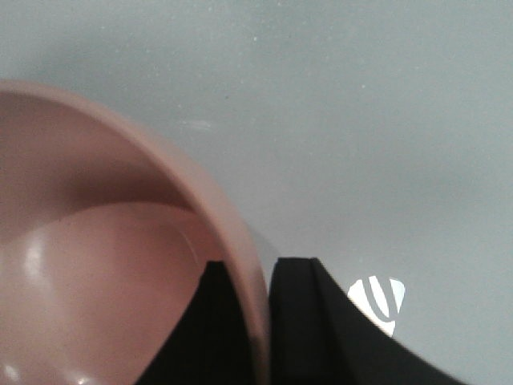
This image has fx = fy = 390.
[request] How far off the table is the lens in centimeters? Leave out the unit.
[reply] 16.5
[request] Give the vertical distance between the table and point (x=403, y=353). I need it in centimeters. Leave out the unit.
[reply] 9.4
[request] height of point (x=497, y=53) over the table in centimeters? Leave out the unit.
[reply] 0.0
